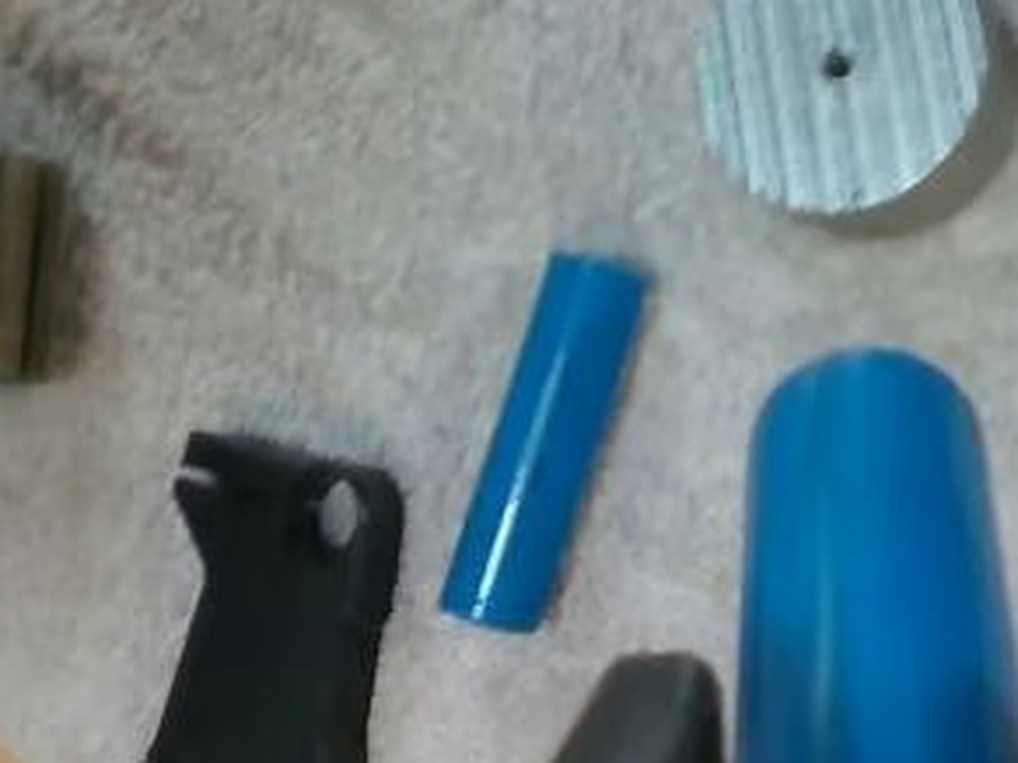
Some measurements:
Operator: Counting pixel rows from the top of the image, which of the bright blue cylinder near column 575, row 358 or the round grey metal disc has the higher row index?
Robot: the bright blue cylinder
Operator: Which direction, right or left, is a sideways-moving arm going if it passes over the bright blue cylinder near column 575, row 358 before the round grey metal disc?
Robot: right
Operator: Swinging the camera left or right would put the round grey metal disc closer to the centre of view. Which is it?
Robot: right
